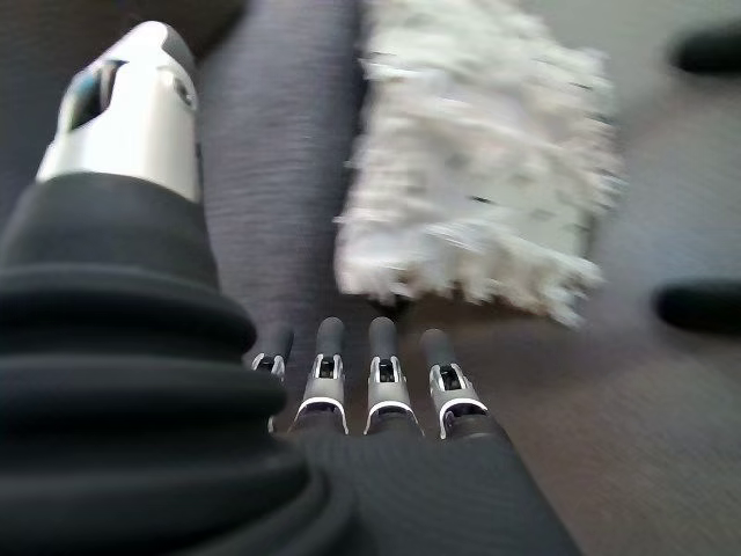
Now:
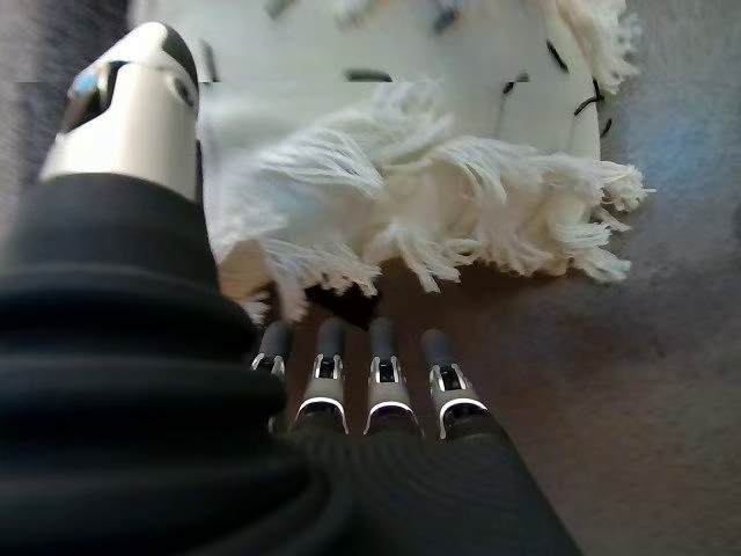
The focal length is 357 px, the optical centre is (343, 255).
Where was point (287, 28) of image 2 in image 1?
[458, 180]
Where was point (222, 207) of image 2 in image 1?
[413, 241]
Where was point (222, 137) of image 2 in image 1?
[421, 214]
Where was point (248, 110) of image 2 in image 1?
[434, 206]
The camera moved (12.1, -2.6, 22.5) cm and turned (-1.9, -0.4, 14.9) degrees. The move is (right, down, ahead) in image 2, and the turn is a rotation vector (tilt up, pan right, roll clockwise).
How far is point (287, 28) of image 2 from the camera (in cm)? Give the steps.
Same point in image 1: (458, 180)
Lens distortion: small
Corrected for the turn = (458, 180) rotated by (1.9, 0.4, -14.9) degrees = (437, 140)
Shift in x = 437 - 287 = 150 px
Pixels from centre = 437 - 343 = 94 px
Depth = (focal length × move right - pixels from centre × move ahead) / shift = (357 × 12.1 - 94 × 22.5) / 150 = (4319.7 - 2115) / 150 = 2204.7 / 150 = 14.7 cm
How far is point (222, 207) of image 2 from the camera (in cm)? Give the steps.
Same point in image 1: (413, 241)
Lens distortion: small
Corrected for the turn = (413, 241) rotated by (1.9, 0.4, -14.9) degrees = (408, 211)
Shift in x = 408 - 222 = 186 px
Pixels from centre = 408 - 343 = 65 px
Depth = (focal length × move right - pixels from centre × move ahead) / shift = (357 × 12.1 - 65 × 22.5) / 186 = (4319.7 - 1462.5) / 186 = 2857.2 / 186 = 15.4 cm
